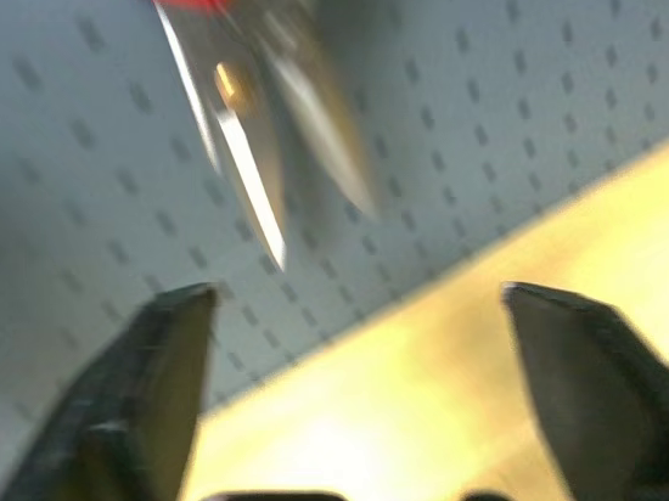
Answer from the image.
What's the depth of the surface at (x=243, y=429) in this frame? -> 0.271 m
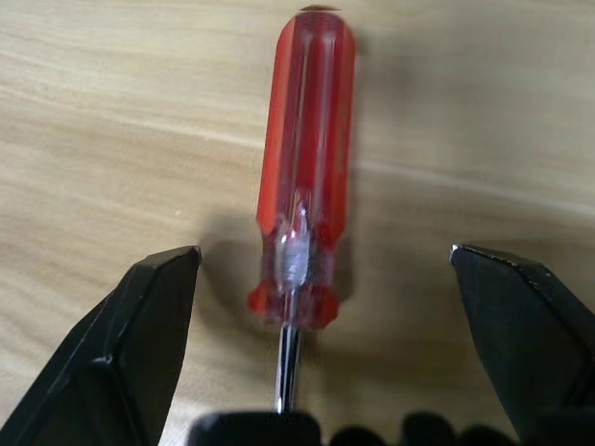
What's the depth of the translucent red handle @ (x=306, y=185) in this frame? -> 0.098 m
